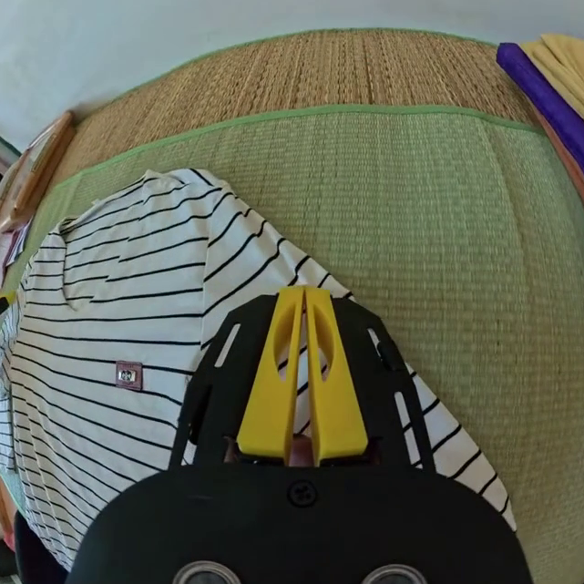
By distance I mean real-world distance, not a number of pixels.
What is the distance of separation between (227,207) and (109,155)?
13.15 inches

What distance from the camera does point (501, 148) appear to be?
17.4cm

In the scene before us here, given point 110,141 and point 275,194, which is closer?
point 275,194

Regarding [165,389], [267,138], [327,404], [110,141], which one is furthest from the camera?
[110,141]

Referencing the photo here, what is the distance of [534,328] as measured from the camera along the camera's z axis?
0.435 feet

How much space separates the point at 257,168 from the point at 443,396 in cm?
25.4

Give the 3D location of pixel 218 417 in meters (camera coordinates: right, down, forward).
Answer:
(-0.021, 0.035, 0.065)

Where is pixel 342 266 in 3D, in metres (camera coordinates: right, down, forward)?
(0.038, -0.019, 0.189)

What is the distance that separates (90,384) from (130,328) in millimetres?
90

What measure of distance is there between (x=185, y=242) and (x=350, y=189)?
0.156 m

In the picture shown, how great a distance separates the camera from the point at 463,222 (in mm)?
169

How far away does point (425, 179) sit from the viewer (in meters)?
0.189

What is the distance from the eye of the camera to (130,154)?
1.038 feet

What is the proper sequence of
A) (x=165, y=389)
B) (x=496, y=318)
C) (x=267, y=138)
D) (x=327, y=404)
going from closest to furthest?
(x=327, y=404), (x=496, y=318), (x=165, y=389), (x=267, y=138)

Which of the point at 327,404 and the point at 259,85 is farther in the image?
the point at 259,85

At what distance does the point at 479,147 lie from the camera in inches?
7.06

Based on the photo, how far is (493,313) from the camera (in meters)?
0.145

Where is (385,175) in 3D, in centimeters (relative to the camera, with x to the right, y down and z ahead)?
(8.1, -10.2, 20.1)

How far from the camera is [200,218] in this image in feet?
0.748

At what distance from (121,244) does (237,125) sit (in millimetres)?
194

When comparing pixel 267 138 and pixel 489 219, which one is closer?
pixel 489 219

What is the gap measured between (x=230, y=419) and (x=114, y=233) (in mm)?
304

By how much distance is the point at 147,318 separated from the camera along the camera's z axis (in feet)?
0.707
